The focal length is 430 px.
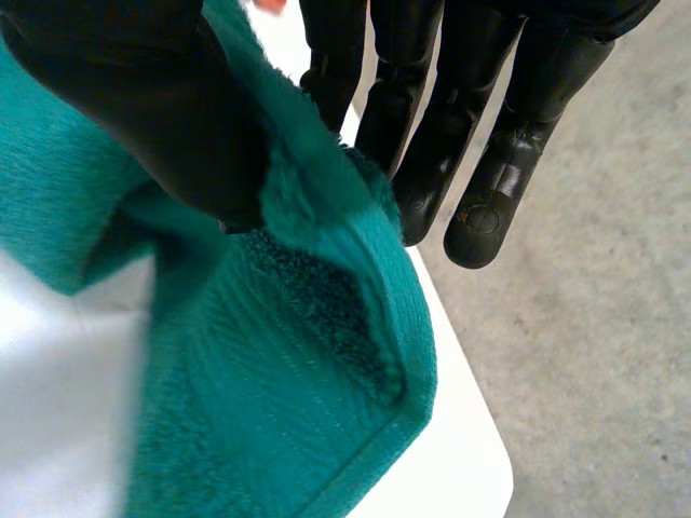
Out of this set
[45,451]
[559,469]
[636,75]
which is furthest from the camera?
[559,469]

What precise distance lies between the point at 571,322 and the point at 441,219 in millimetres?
247

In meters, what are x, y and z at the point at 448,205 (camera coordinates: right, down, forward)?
(0.173, -0.081, 0.690)

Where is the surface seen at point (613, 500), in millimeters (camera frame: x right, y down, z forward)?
(395, 356, 612)

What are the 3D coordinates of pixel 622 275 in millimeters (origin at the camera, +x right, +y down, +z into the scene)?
(378, 27, 568)

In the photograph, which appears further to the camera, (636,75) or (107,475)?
(636,75)

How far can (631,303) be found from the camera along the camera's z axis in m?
0.57

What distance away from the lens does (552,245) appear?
612 millimetres

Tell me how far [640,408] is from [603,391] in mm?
47

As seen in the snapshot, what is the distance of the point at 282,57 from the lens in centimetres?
62.9

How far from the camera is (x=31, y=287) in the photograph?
10.62 inches

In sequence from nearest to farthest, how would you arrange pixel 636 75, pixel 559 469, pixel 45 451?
pixel 45 451 < pixel 636 75 < pixel 559 469

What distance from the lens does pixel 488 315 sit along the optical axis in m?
0.68

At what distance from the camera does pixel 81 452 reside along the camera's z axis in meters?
0.26

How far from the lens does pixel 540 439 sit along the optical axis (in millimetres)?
660

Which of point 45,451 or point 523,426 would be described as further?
point 523,426

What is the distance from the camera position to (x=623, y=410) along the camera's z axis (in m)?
0.59

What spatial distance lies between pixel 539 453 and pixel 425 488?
0.910 feet

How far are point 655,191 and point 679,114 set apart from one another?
0.09 meters

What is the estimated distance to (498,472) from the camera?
0.64m

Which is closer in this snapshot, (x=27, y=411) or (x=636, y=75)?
(x=27, y=411)

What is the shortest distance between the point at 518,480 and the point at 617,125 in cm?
55.9

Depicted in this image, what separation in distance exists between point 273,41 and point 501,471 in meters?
0.74
